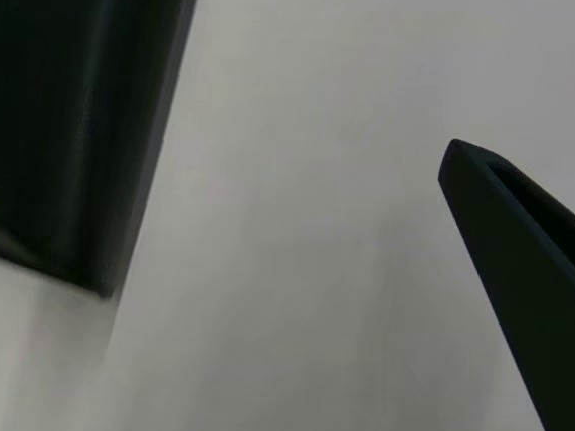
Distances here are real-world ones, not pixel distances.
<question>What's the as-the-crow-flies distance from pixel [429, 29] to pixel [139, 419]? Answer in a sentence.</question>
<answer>In the real scene, pixel [429, 29] and pixel [139, 419] are separated by 15.7 cm, point to point.</answer>
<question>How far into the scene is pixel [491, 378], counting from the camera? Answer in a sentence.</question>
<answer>From where the picture was taken, pixel [491, 378] is about 21.2 cm away.</answer>
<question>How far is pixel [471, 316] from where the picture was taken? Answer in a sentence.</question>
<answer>The depth of pixel [471, 316] is 21.3 cm.</answer>
